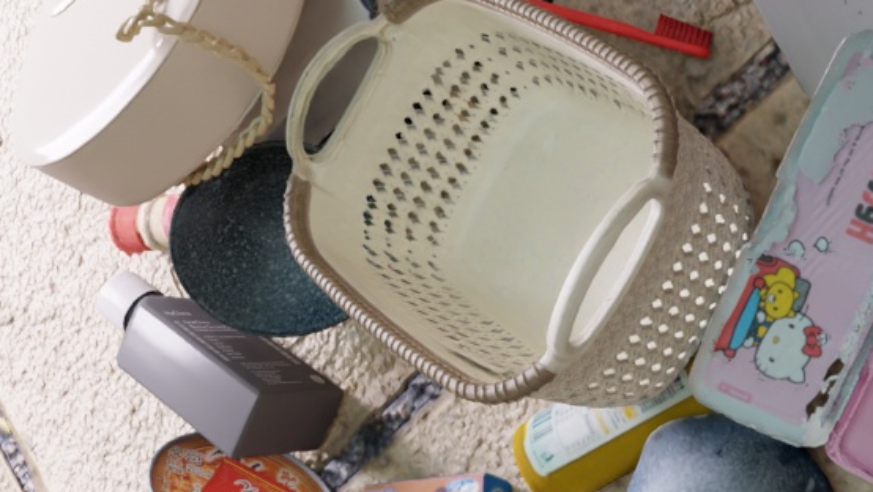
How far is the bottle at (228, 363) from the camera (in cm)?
92.6
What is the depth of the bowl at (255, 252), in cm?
90.3
